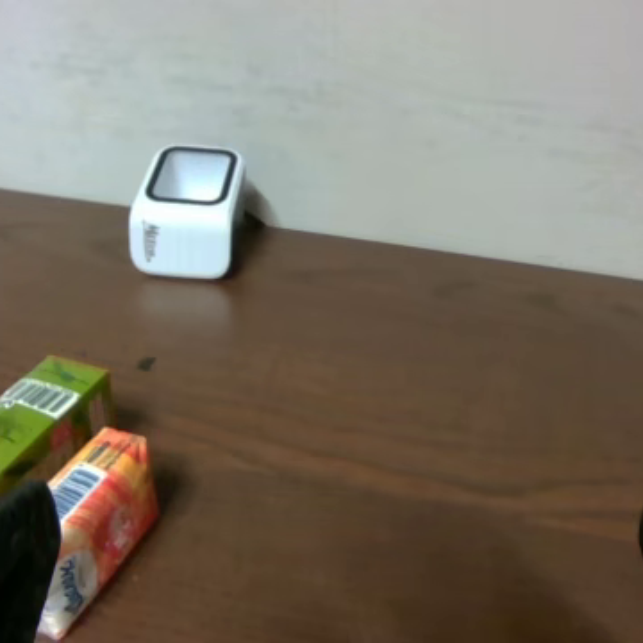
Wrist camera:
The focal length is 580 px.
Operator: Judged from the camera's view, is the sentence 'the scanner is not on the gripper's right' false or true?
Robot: true
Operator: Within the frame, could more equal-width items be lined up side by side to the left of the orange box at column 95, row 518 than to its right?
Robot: no
